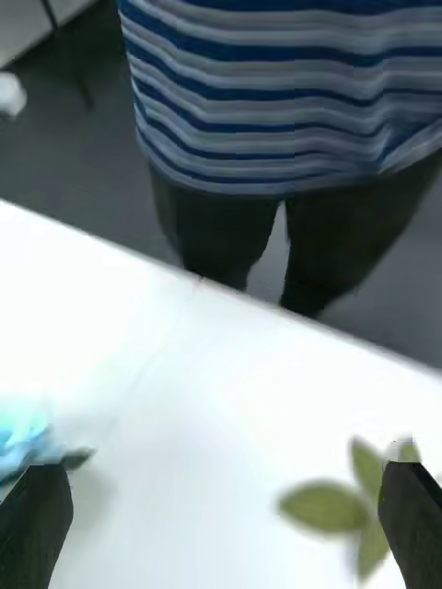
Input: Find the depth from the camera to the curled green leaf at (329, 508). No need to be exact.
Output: Around 13 inches.
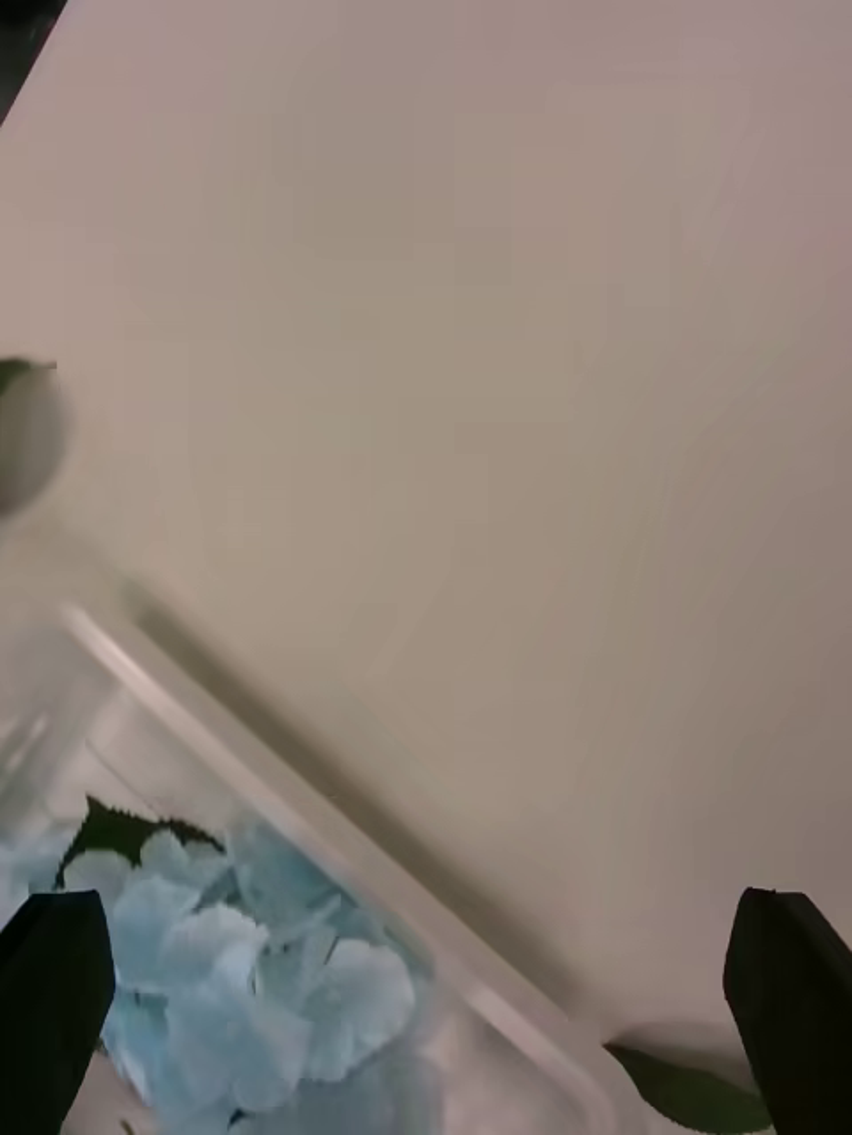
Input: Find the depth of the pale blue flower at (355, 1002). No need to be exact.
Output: Around 13 inches.
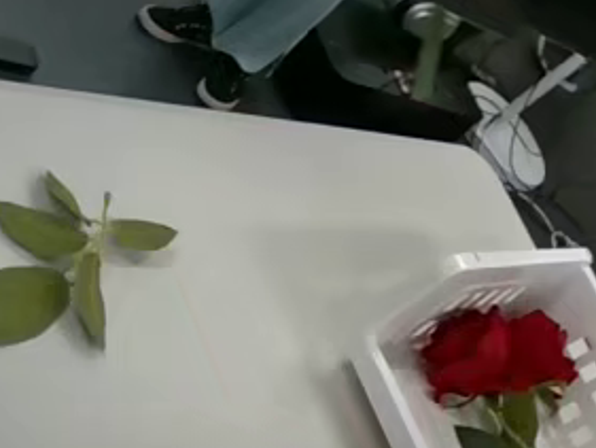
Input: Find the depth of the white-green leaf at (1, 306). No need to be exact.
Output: Around 18 inches.
